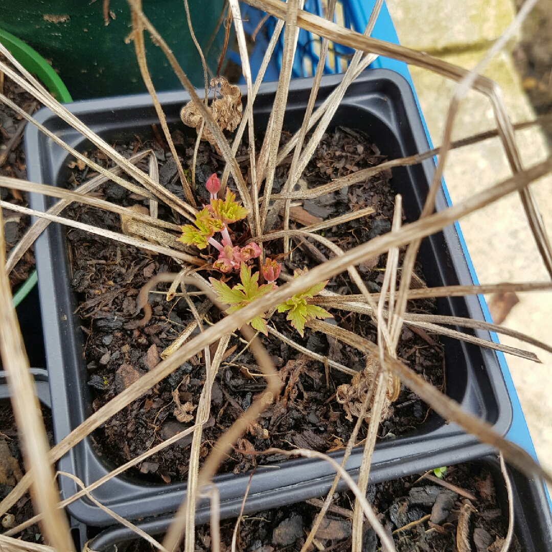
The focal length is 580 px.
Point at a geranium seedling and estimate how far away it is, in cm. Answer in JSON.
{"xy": [220, 223], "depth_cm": 14.1}
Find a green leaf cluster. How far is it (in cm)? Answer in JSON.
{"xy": [259, 291], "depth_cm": 13.8}
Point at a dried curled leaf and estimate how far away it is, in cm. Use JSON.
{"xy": [219, 110], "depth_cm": 15.3}
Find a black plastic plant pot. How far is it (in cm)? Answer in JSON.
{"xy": [294, 477], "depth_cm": 13.8}
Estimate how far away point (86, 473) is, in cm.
13.9
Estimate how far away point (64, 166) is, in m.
0.159
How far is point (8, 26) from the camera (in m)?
0.179
